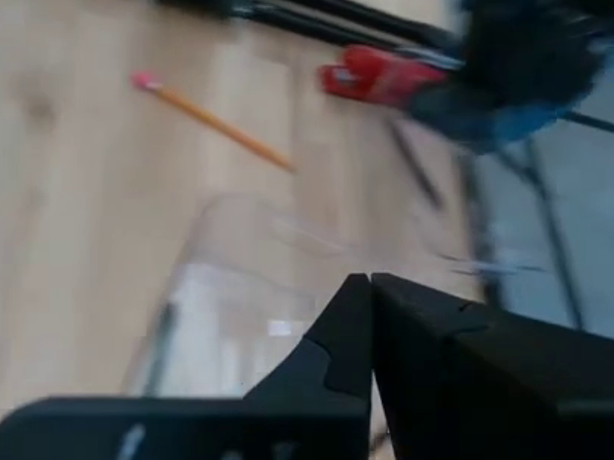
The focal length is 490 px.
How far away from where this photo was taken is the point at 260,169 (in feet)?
1.744

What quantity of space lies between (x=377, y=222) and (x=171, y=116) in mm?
255

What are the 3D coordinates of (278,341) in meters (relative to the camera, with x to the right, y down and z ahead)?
(-0.027, 0.104, 0.461)

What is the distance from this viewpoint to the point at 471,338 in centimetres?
6.5

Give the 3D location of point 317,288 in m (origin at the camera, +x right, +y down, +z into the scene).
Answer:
(0.011, 0.060, 0.501)

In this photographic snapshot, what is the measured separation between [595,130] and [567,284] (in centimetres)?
93.4

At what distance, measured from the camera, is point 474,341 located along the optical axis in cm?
6.3

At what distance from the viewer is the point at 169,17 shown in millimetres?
562

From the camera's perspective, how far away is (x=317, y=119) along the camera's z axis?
1.945 ft

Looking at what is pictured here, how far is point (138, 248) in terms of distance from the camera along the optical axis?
442 mm

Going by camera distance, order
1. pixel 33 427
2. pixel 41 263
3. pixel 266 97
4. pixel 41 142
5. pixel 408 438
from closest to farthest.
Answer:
pixel 33 427 → pixel 408 438 → pixel 41 263 → pixel 41 142 → pixel 266 97

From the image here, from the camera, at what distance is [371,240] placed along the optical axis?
554 millimetres

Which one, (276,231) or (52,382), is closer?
(52,382)

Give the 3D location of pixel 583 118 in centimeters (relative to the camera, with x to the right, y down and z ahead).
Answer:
(130.1, -52.6, 226.9)

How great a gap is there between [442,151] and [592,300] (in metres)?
1.466

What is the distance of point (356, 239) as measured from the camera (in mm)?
547

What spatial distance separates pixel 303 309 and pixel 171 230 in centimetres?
14.9

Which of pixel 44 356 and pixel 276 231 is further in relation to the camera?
pixel 276 231

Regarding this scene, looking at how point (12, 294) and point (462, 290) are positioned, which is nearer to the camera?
point (12, 294)

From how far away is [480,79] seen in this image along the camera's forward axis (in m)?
0.380

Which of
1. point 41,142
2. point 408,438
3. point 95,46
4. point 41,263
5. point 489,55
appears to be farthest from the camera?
point 95,46

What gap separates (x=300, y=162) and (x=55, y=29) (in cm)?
28.7

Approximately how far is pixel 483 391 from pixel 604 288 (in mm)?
2111
